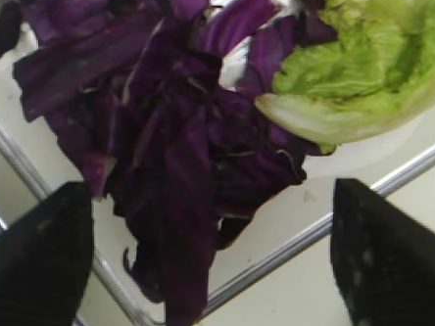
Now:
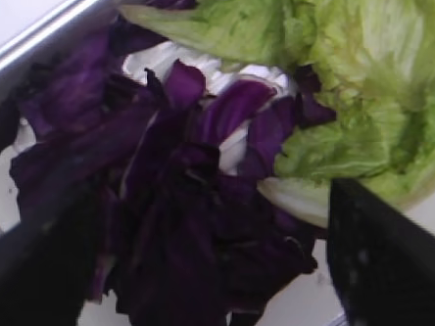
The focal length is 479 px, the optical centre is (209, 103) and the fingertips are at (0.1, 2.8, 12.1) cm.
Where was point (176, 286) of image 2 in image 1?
[172, 191]
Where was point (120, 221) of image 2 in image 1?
[123, 125]
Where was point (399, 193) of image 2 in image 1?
[390, 111]
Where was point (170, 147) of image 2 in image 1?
[173, 58]
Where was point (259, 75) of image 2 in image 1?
out of view
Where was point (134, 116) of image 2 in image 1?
[139, 23]
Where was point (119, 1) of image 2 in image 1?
out of view
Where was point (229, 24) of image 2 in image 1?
out of view
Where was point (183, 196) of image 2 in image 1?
[184, 105]
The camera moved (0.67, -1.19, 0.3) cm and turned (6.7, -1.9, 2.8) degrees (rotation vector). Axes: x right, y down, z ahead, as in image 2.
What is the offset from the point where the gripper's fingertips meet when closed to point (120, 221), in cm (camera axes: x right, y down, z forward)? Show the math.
In image 1: (123, 125)
Lens distortion: small
Without the rotation = (123, 125) rotated by (-6.7, 1.9, -2.8) degrees = (141, 185)
Parallax in y = 185 - 221 = -36 px
Pixels from centre = 185 - 103 = 82 px
Depth = (focal length × move down - pixels from centre × move ahead) / parallax = (479 × (-1.19) - 82 × 0.3) / (-36) = (-570.01 - 24.6) / (-36) = -594.61 / (-36) = 16.5 cm
Right of the camera = (x - centre x) × depth / focal length = (120 - 209) × 16.5 / 479 = -3.1 cm
Down from the camera = (y - centre y) × depth / focal length = (221 - 103) × 16.5 / 479 = 4.1 cm
Offset = (right, down, depth) - fingertips = (-3.1, 4.1, 16.5) - (0.1, 2.8, 12.1) = (-3.2, 1.3, 4.4) cm
Between the fingers? no
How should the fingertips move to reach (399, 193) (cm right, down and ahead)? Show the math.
In image 1: (390, 111)
Lens distortion: small
Without the rotation = (390, 111) rotated by (-6.7, 1.9, -2.8) degrees = (411, 158)
Parallax in y = 158 - 193 = -35 px
Pixels from centre = 158 - 103 = 55 px
Depth = (focal length × move down - pixels from centre × move ahead) / parallax = (479 × (-1.19) - 55 × 0.3) / (-35) = (-570.01 - 16.5) / (-35) = -586.51 / (-35) = 16.8 cm
Right of the camera = (x - centre x) × depth / focal length = (399 - 209) × 16.8 / 479 = 6.7 cm
Down from the camera = (y - centre y) × depth / focal length = (193 - 103) × 16.8 / 479 = 3.2 cm
Offset = (right, down, depth) - fingertips = (6.7, 3.2, 16.8) - (0.1, 2.8, 12.1) = (6.6, 0.4, 4.7) cm
Between the fingers? no
